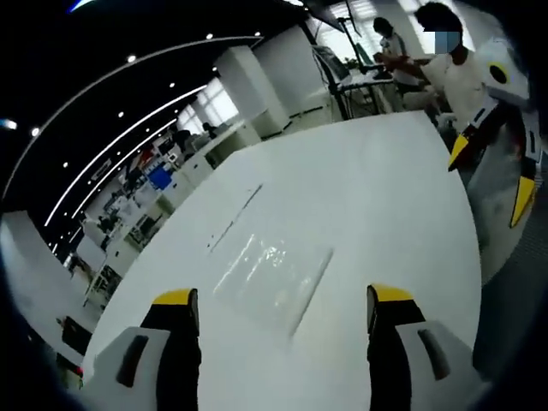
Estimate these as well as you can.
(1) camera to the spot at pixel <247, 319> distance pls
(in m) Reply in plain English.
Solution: That's 0.26 m.
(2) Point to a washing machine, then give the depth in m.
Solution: I don't see any washing machine in this image.
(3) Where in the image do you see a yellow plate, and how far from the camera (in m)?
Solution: This image doesn't seem to have a yellow plate in it.
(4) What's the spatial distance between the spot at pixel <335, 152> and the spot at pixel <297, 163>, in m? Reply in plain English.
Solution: Close to 0.13 m.
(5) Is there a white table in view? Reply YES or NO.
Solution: YES.
